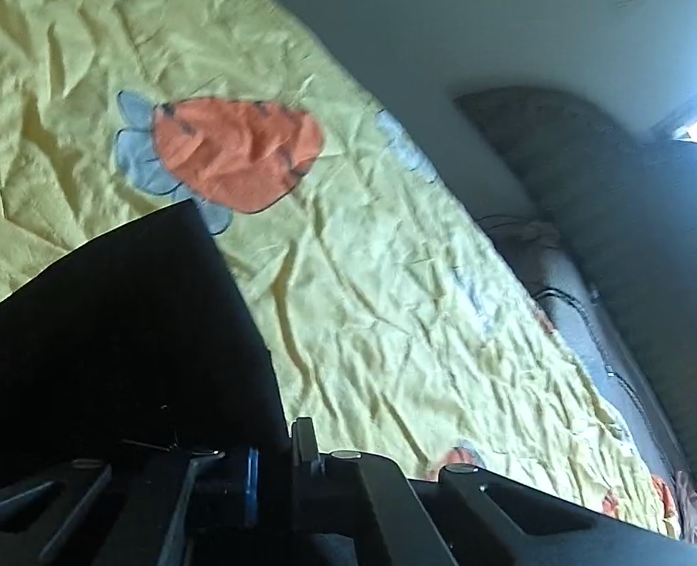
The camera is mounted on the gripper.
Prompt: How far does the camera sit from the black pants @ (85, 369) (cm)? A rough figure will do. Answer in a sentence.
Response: The black pants @ (85, 369) lies at roughly 15 cm from the camera.

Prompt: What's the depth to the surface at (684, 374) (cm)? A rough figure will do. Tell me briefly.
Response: The surface at (684, 374) is at a depth of 149 cm.

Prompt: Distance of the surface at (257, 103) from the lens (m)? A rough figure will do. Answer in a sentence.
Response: Looking through the camera, the surface at (257, 103) is about 0.38 m away.

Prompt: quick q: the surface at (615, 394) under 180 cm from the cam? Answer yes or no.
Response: yes

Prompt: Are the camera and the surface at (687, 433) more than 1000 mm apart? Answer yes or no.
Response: yes

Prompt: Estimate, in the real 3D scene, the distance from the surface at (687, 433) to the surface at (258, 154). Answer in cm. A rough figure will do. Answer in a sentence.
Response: The vector from the surface at (687, 433) to the surface at (258, 154) has a length of 191 cm.

